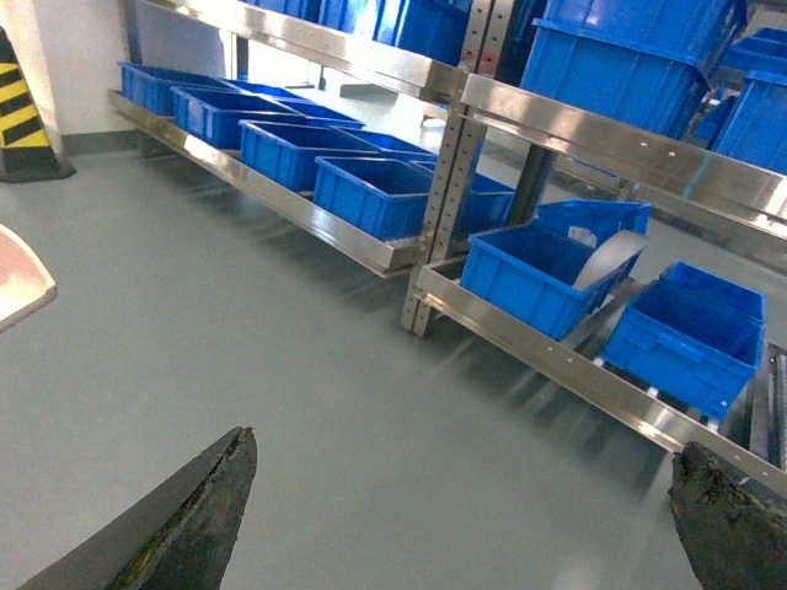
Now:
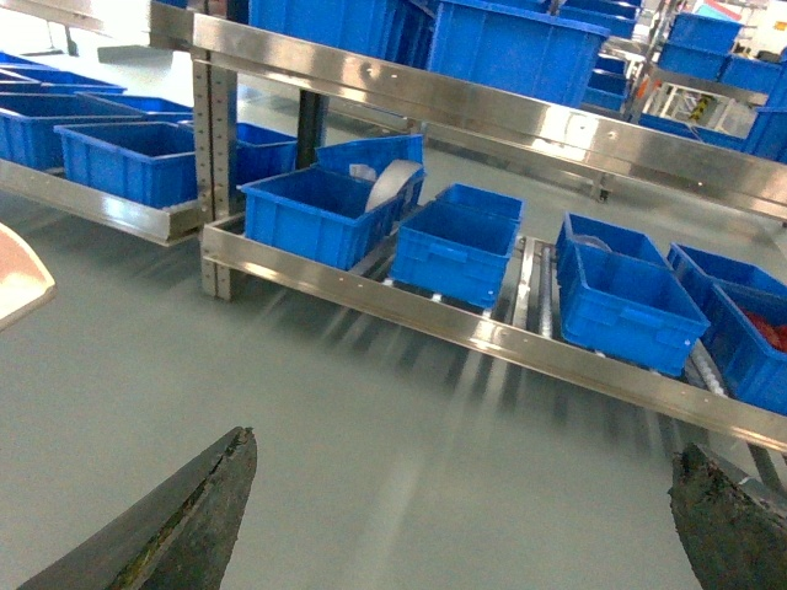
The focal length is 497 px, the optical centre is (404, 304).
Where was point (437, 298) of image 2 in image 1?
[653, 392]
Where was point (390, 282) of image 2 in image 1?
[600, 362]
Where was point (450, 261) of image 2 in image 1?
[680, 356]
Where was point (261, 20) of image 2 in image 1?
[533, 84]
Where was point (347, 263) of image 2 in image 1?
[559, 333]
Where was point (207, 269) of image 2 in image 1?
[409, 304]
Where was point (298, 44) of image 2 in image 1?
[568, 110]
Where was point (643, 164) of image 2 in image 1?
out of view
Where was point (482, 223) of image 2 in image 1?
[713, 315]
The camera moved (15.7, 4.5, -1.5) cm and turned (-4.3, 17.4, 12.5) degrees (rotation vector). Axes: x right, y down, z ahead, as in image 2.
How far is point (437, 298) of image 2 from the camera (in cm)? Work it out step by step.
Same point in image 1: (653, 392)
Lens distortion: small
With the camera's turn undone = (653, 392) rotated by (4.3, -17.4, -12.5) degrees = (492, 313)
Shift in x = 492 - 437 = 55 px
Pixels from centre = 492 - 404 = 88 px
Depth = (focal length * move right - pixels from centre * move ahead) / shift = (497 * 15.7 - 88 * (-1.5)) / 55 = (7802.9 - (-132)) / 55 = 7934.9 / 55 = 144.3 cm
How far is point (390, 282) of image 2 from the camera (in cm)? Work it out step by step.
Same point in image 1: (600, 362)
Lens distortion: small
With the camera's turn undone = (600, 362) rotated by (4.3, -17.4, -12.5) degrees = (444, 297)
Shift in x = 444 - 390 = 54 px
Pixels from centre = 444 - 404 = 40 px
Depth = (focal length * move right - pixels from centre * move ahead) / shift = (497 * 15.7 - 40 * (-1.5)) / 54 = (7802.9 - (-60)) / 54 = 7862.9 / 54 = 145.6 cm
